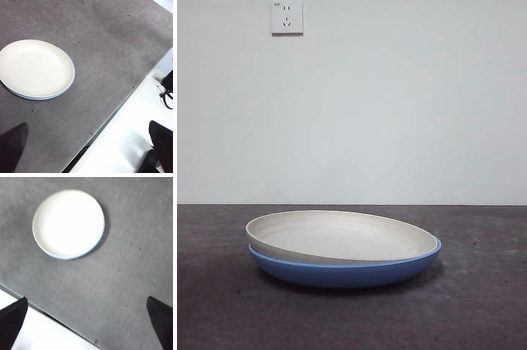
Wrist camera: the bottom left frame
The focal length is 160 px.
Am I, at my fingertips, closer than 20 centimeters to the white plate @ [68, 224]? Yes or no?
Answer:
No.
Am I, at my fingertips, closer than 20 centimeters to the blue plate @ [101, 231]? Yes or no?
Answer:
No.
